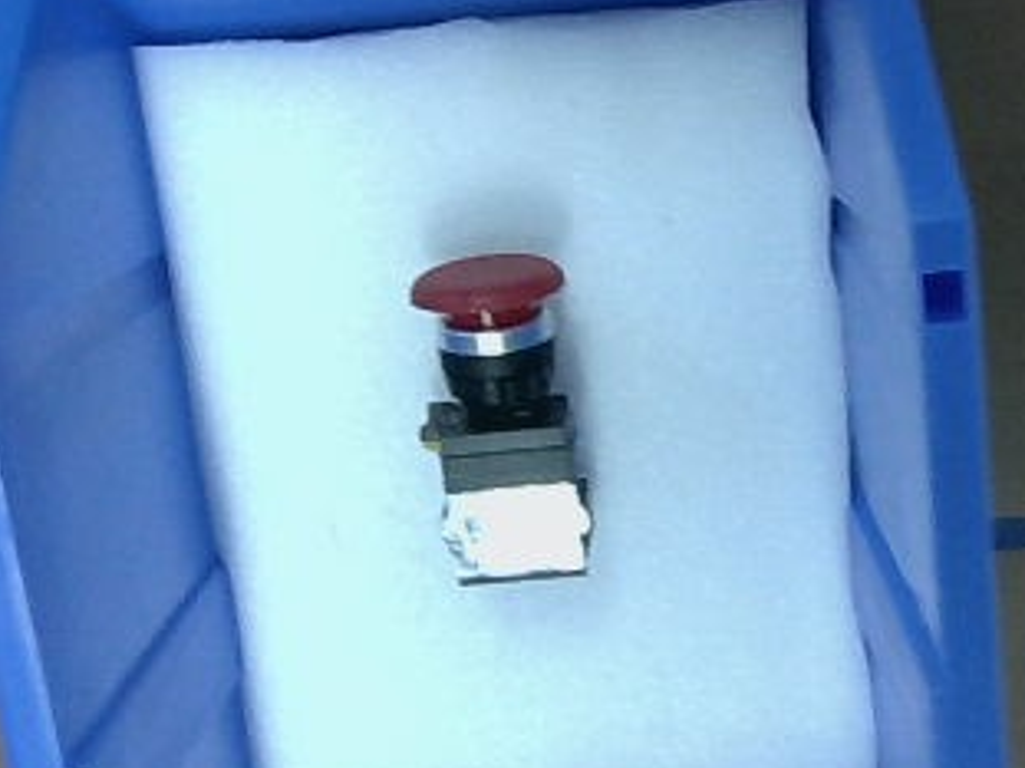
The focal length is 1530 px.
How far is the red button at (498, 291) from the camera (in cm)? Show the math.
Physical size ≈ 3.4 cm
Edges: (413, 291), (555, 291)
Size in pixels = 555 - 413 = 142 px
Distance from the camera = focal length * physical size / size in pixels = 1530 * 3.4 / 142 = 36.6 cm
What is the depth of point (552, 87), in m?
0.389
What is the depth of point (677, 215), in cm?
39.6
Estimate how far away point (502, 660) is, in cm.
41.9
